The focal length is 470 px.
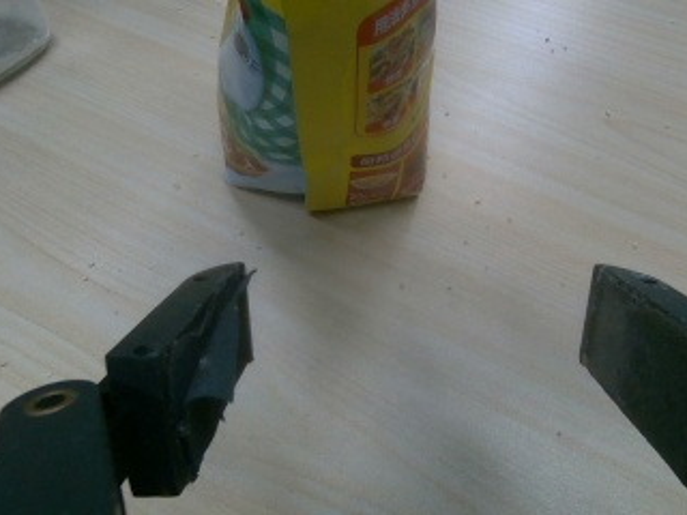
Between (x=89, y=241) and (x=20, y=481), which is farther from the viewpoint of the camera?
(x=89, y=241)

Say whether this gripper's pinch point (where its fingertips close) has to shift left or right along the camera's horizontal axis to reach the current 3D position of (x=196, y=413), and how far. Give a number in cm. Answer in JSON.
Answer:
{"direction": "left", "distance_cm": 3.8}

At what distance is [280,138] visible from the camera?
13.0cm

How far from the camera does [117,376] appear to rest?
0.07 meters

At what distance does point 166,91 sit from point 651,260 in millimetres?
216

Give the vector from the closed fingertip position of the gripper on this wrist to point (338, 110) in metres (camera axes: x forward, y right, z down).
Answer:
(0.003, -0.017, -0.042)

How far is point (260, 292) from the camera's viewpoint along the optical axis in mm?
159

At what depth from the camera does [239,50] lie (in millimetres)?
112

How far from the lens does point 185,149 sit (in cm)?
19.7

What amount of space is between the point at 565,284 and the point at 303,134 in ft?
0.35

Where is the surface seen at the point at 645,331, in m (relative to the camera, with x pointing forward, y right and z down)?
(0.077, 0.052, 0.013)

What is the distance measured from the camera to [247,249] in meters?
0.17

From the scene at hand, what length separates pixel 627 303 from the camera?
0.08 meters

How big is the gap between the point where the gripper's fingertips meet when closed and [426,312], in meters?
0.05

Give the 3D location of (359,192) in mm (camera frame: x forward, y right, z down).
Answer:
(158, 6, -22)

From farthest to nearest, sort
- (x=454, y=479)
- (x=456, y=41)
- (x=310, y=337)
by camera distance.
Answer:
(x=456, y=41) → (x=310, y=337) → (x=454, y=479)

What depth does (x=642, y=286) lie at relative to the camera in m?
0.08

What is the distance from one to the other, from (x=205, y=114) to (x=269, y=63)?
114 mm

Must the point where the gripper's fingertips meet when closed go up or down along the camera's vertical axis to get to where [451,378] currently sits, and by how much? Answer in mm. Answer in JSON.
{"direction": "down", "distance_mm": 31}

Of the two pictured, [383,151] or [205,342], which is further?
[383,151]

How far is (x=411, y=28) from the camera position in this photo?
0.340 ft

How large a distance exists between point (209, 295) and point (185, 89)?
167mm

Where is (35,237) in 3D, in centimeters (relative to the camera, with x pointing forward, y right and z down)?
(17.1, -10.9, -0.7)

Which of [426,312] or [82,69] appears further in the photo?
[82,69]

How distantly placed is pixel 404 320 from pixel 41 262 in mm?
125

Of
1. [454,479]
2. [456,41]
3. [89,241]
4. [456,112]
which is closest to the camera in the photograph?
[454,479]

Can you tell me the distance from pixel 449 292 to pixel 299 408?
63 mm
